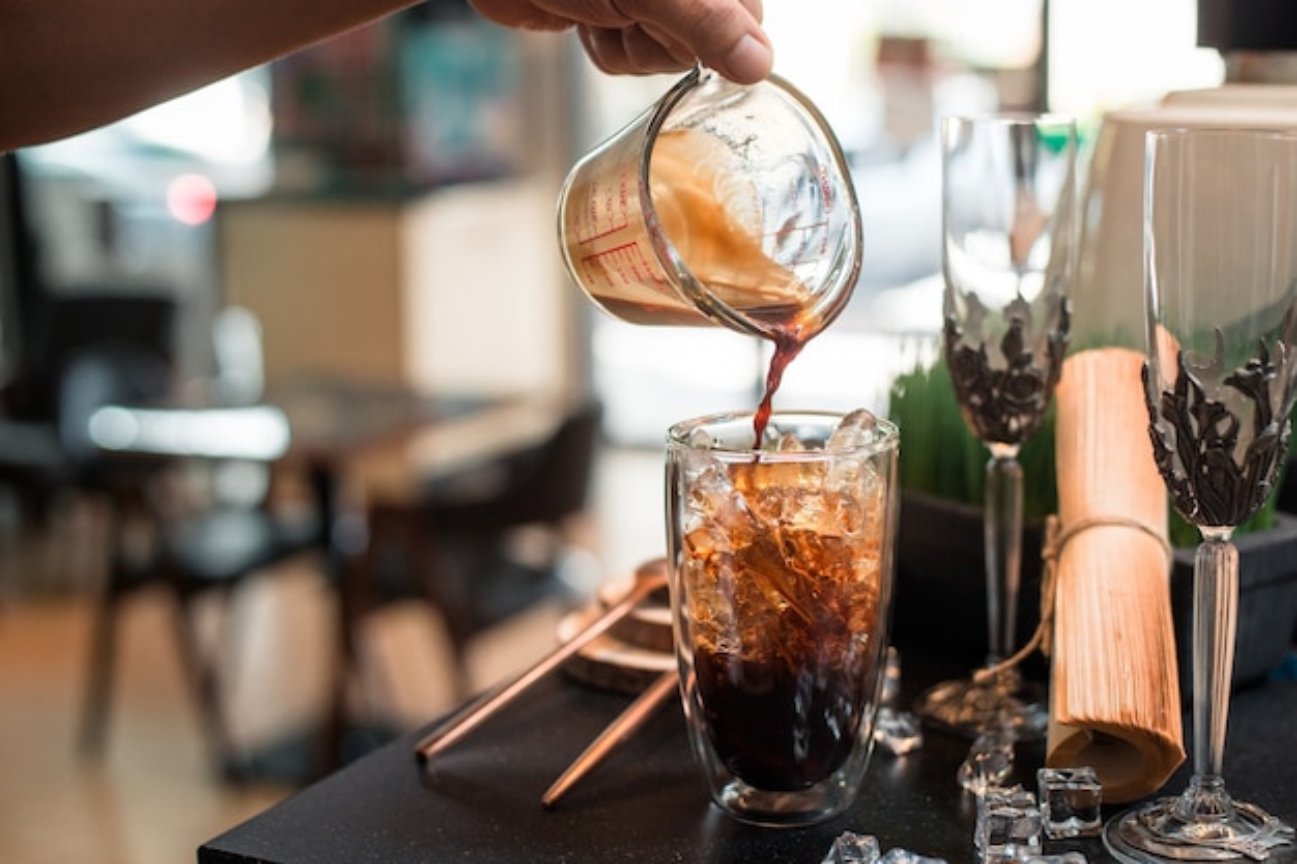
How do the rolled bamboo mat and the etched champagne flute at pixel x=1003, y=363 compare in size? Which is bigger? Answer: etched champagne flute
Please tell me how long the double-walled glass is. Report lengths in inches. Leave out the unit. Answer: 5.1
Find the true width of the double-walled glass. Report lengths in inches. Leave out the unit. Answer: 2.7
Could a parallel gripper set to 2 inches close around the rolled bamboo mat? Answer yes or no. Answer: yes
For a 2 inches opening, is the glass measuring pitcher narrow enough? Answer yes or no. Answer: no
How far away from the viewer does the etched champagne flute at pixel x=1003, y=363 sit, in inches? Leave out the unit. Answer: 38.2
